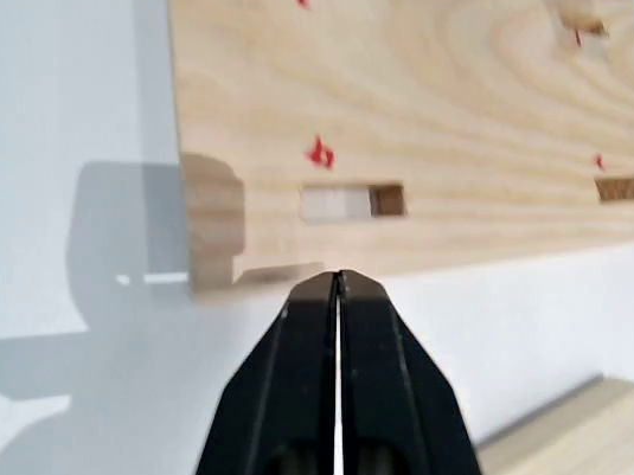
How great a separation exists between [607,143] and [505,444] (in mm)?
161

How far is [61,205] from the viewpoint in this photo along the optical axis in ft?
0.367

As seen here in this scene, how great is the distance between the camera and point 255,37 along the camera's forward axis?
0.125 m

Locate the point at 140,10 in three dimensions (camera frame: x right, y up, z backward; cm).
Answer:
(-5.8, 7.4, -12.6)

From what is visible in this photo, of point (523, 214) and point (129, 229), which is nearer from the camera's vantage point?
point (129, 229)

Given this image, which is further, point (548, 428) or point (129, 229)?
point (548, 428)

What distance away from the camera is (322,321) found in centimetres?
7.3

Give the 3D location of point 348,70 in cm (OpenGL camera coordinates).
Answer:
(1.2, 6.1, -13.5)

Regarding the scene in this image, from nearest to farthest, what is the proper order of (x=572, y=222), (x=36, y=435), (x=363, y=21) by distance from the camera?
(x=36, y=435) < (x=363, y=21) < (x=572, y=222)

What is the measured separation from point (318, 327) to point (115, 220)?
0.080 metres

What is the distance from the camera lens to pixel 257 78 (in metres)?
0.123

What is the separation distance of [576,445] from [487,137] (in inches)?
5.20

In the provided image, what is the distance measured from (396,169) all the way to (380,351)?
0.283ft

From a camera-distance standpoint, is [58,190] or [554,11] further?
[554,11]

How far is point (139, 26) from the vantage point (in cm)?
12.5

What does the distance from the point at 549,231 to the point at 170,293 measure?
0.530ft

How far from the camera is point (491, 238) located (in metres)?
0.148

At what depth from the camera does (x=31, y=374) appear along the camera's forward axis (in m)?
0.103

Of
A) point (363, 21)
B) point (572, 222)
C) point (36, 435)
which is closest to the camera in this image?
point (36, 435)

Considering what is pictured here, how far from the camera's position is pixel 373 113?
0.445 feet

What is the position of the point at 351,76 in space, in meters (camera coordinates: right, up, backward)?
(0.013, 0.059, -0.135)

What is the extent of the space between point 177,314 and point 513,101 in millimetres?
166

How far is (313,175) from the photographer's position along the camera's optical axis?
0.407 ft
